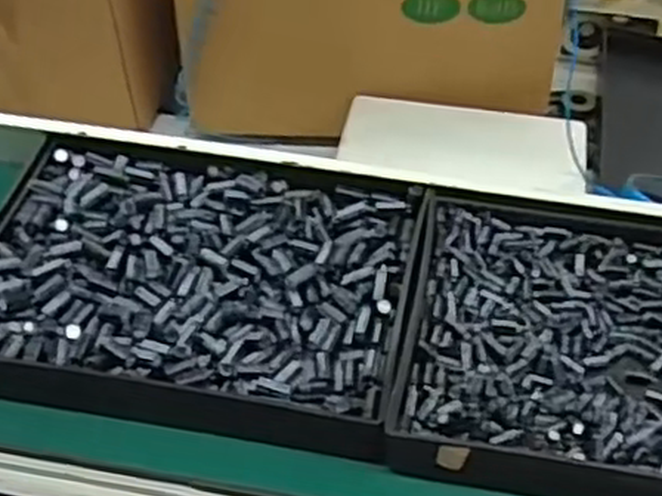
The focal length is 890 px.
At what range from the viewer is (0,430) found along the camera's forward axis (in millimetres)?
937

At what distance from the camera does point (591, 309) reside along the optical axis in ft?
1.520

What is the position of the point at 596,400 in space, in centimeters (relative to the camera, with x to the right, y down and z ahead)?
(12.7, 7.3, 42.1)

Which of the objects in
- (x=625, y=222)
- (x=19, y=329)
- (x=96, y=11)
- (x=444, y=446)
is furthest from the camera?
(x=96, y=11)

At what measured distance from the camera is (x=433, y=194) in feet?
1.624

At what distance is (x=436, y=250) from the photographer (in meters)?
0.482

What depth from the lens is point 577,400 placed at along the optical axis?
419 mm

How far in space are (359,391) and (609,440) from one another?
0.117 m

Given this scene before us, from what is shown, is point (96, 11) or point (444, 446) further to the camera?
point (96, 11)

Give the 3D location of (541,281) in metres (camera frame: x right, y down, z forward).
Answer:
(0.113, 0.018, 0.475)

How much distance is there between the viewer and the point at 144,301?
47.0 centimetres

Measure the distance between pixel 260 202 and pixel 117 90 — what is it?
28.2 centimetres

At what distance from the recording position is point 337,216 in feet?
1.638

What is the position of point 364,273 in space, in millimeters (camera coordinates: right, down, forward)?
(18, 14, 471)

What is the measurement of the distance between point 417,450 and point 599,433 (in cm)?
8.2

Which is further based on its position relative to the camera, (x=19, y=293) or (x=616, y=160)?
(x=616, y=160)

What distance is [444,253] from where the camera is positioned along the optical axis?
1.581ft

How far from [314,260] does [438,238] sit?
69 millimetres

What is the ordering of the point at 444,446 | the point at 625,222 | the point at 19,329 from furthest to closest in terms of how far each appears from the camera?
the point at 625,222 > the point at 19,329 > the point at 444,446

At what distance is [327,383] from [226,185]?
0.141 m

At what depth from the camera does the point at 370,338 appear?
0.448 m

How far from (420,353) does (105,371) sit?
150 mm

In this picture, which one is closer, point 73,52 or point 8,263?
point 8,263
